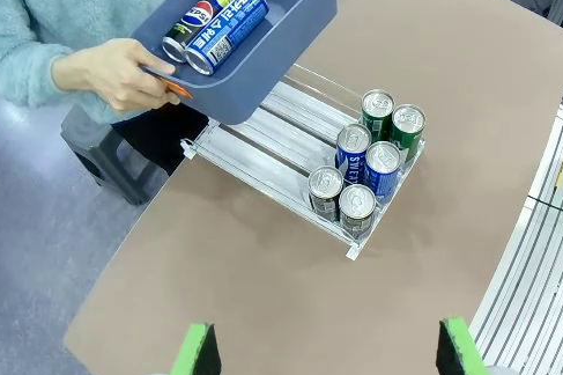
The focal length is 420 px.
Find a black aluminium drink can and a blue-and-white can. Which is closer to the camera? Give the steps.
Black aluminium drink can: pixel (325, 178), depth ≈ 60.2 cm
Blue-and-white can: pixel (241, 16), depth ≈ 53.0 cm
Compare the depths: 53.0 < 60.2
Closer: blue-and-white can
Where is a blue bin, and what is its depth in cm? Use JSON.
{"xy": [243, 68], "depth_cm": 46.7}
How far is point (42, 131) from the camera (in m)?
1.886
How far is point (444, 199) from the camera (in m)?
0.718
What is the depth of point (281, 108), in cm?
79.0
